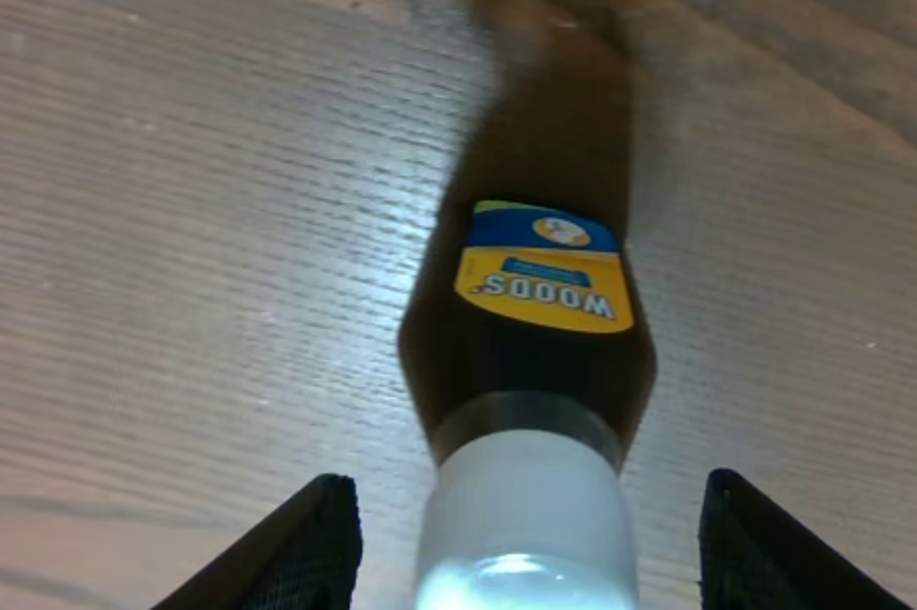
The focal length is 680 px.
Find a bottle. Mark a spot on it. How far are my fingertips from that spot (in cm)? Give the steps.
Where the fingertips would meet: pixel (505, 505), depth: about 9.5 cm
Bottle: pixel (528, 350), depth: about 11.3 cm
Ahead = object depth - fingertip depth = 11.3 - 9.5 = 1.8 cm
Right of the fingertips: about 0.4 cm
Down from the fingertips: about -2.0 cm
Distance = sqrt(ahead^2 + right^2 + down^2) = sqrt(1.8^2 + 0.4^2 + (-2.0)^2) = 2.7 cm
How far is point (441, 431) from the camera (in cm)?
11.1
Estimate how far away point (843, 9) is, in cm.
16.0
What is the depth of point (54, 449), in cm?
22.6
